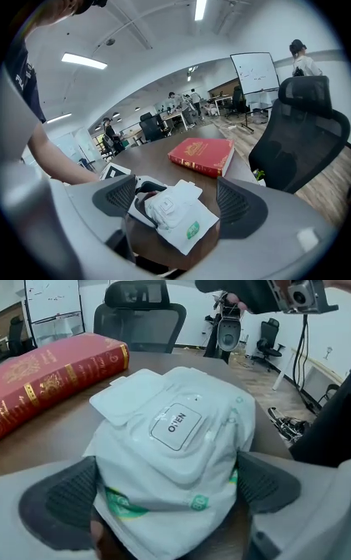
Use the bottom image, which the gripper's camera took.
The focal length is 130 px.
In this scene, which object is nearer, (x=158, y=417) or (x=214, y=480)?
(x=214, y=480)

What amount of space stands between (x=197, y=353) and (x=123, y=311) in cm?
226.2

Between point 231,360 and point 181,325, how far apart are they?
91.85 inches

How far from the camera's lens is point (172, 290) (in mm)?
1615

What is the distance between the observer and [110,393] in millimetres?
124

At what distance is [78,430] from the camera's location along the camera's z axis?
123 mm

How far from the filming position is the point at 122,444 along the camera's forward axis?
9.1 cm

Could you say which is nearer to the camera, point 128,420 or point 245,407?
point 128,420

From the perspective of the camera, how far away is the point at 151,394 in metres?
0.128

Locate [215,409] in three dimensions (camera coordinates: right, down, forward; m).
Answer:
(0.038, -0.009, 0.118)

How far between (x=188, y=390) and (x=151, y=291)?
681 mm

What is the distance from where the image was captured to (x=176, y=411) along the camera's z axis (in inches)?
4.43

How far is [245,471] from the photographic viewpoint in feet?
0.338

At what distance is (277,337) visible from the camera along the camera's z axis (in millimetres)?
2090

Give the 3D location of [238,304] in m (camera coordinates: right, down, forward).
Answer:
(0.093, -0.155, 0.120)

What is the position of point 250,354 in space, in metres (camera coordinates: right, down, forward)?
(1.940, -1.575, 2.669)

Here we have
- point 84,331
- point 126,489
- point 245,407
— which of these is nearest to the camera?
point 126,489

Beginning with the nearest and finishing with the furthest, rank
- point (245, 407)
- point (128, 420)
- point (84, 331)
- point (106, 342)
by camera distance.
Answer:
1. point (128, 420)
2. point (245, 407)
3. point (106, 342)
4. point (84, 331)

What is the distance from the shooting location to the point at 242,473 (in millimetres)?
106

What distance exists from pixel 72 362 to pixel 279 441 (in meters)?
0.312

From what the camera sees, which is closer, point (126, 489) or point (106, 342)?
point (126, 489)

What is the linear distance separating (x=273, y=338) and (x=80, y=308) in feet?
13.920

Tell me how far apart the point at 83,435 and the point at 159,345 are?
58.5cm
